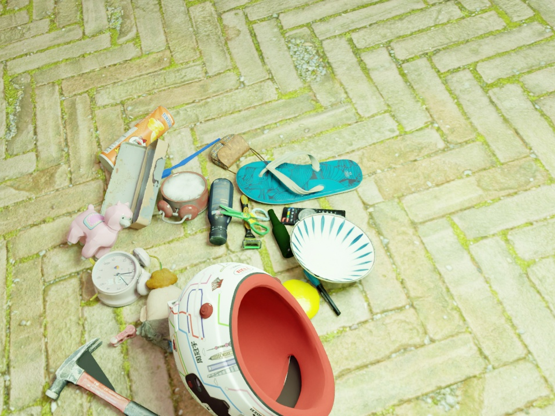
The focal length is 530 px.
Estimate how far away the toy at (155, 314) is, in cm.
107.8
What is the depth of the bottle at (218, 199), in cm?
120.9
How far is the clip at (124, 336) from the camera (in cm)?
109.3
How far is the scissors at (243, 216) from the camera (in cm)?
119.1
